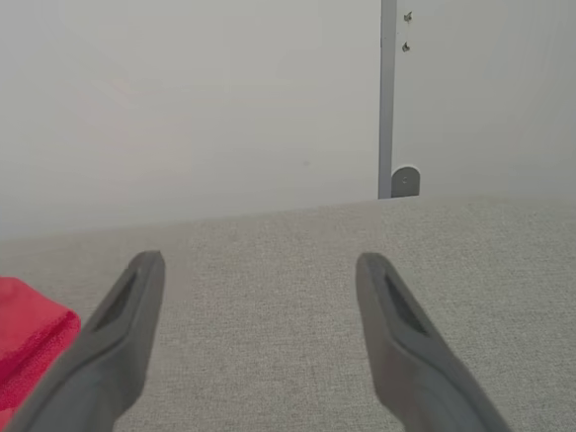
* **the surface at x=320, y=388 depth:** 312 mm.
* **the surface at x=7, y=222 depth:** 654 mm.
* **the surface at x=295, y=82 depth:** 599 mm.
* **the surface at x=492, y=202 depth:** 495 mm.
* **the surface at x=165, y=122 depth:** 605 mm.
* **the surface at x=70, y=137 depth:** 599 mm.
